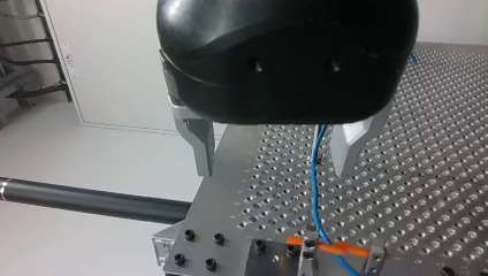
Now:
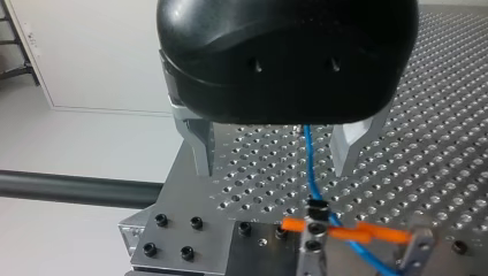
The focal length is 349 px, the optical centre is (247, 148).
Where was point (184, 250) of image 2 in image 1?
[208, 261]
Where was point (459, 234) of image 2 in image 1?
[449, 261]
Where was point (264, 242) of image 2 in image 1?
[276, 258]
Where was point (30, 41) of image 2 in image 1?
[67, 62]
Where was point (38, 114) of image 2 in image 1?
[69, 129]
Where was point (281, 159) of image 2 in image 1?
[294, 186]
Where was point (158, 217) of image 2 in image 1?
[186, 232]
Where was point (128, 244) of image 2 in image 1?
[158, 256]
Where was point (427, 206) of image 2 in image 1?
[422, 235]
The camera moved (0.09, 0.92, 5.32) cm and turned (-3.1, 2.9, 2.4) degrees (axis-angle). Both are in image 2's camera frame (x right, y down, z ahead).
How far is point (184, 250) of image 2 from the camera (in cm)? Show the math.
Same point in image 1: (208, 261)
Lens distortion: small
Without the rotation = (208, 261) rotated by (3.1, -2.9, -2.4) degrees = (195, 243)
Shift in x = 195 - 184 = 11 px
Pixels from centre = 195 - 247 = -52 px
Depth = (focal length * move right - pixels from centre * move ahead) / shift = (349 * 0.09 - (-52) * 5.32) / 11 = (31.41 - (-276.64)) / 11 = 308.05 / 11 = 28.0 cm
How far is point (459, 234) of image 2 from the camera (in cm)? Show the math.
Same point in image 1: (449, 261)
Lens distortion: small
Without the rotation = (449, 261) rotated by (3.1, -2.9, -2.4) degrees = (427, 230)
Shift in x = 427 - 459 = -32 px
Pixels from centre = 427 - 247 = 180 px
Depth = (focal length * move right - pixels from centre * move ahead) / shift = (349 * 0.09 - 180 * 5.32) / (-32) = (31.41 - 957.6) / (-32) = -926.19 / (-32) = 28.9 cm
